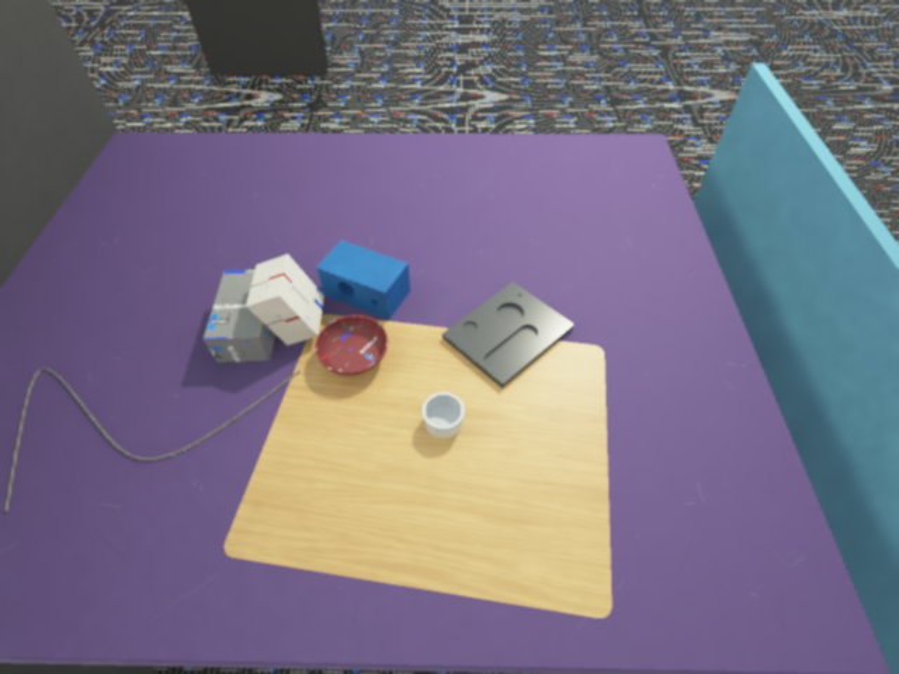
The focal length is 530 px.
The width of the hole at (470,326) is 2 centimetres.
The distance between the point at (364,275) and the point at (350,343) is 9 centimetres.
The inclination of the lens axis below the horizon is 52 degrees.
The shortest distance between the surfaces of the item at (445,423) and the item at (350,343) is 8 centimetres.
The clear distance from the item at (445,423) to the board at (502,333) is 6 centimetres.
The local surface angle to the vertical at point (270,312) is 0 degrees.
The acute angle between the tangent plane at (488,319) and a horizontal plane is 0 degrees.
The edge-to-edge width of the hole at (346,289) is 3 centimetres.
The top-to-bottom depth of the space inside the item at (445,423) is 2 centimetres.
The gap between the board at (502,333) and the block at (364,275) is 8 centimetres.
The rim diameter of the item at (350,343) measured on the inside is 9 centimetres.
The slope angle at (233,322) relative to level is 0 degrees.
